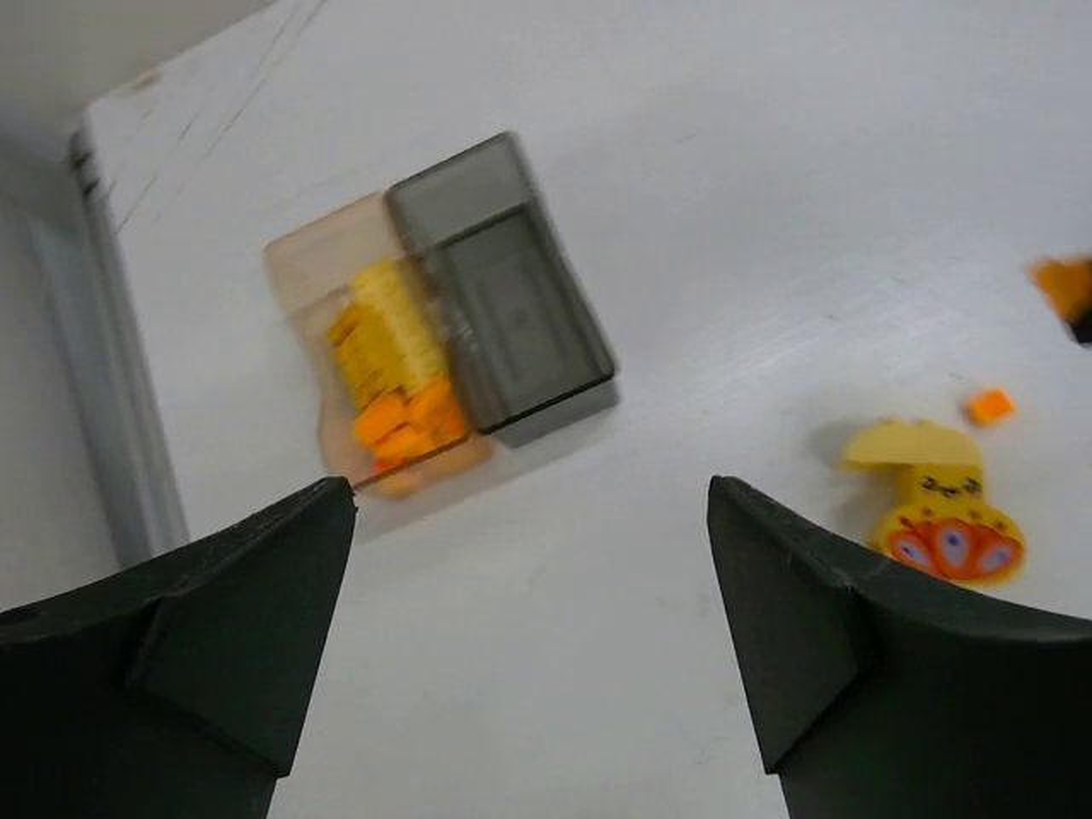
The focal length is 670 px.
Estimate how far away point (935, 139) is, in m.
0.40
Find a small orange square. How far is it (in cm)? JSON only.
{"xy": [987, 408], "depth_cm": 34.8}
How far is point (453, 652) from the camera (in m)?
0.38
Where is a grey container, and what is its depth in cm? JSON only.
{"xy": [533, 362], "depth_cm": 41.0}
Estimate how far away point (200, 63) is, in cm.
52.1
